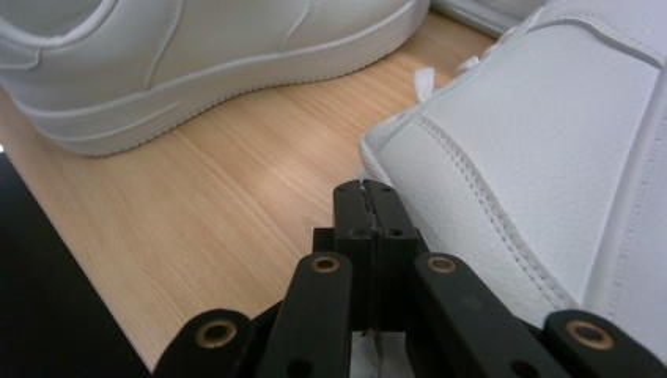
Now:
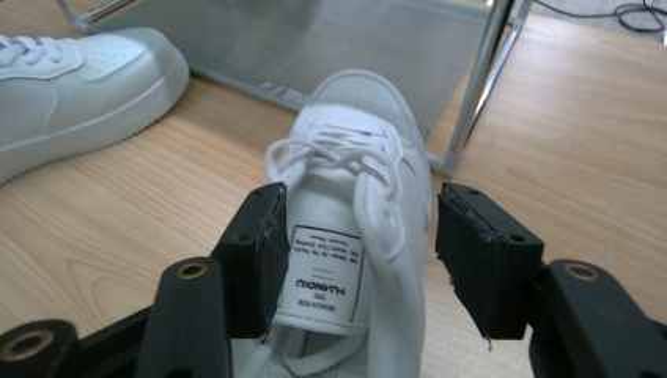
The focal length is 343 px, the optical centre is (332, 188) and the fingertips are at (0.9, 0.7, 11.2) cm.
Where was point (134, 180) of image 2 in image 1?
[366, 127]
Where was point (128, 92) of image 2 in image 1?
[378, 11]
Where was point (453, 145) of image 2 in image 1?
out of view
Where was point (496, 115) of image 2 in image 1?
out of view
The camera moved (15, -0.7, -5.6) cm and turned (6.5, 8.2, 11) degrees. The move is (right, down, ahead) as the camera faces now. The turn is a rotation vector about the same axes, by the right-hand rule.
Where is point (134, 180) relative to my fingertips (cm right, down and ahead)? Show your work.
In image 1: (366, 127)
Lens distortion: small
With the camera's turn undone = (366, 127) rotated by (-6.5, -8.2, -11) degrees = (309, 166)
Disparity in x = 309 - 134 = 175 px
Pixels from centre = 309 - 332 = -23 px
Depth = (focal length × move right - pixels from centre × move ahead) / disparity = (343 × 15 - (-23) × (-5.6)) / 175 = (5145 - 128.8) / 175 = 5016.2 / 175 = 28.7 cm
Right of the camera ≈ -16.8 cm
Down from the camera ≈ -0.7 cm
Offset = (right, down, depth) - fingertips = (-16.8, -0.7, 28.7) - (0.9, 0.7, 11.2) = (-17.7, -1.4, 17.5) cm
Is that point where the fingertips would close? no
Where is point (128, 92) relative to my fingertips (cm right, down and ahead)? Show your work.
In image 1: (378, 11)
Lens distortion: small
With the camera's turn undone = (378, 11) rotated by (-6.5, -8.2, -11) degrees = (299, 57)
Disparity in x = 299 - 128 = 171 px
Pixels from centre = 299 - 332 = -33 px
Depth = (focal length × move right - pixels from centre × move ahead) / disparity = (343 × 15 - (-33) × (-5.6)) / 171 = (5145 - 184.8) / 171 = 4960.2 / 171 = 29.0 cm
Right of the camera ≈ -17.5 cm
Down from the camera ≈ -8.2 cm
Offset = (right, down, depth) - fingertips = (-17.5, -8.2, 29.0) - (0.9, 0.7, 11.2) = (-18.4, -8.9, 17.8) cm
Is that point where the fingertips would close? no
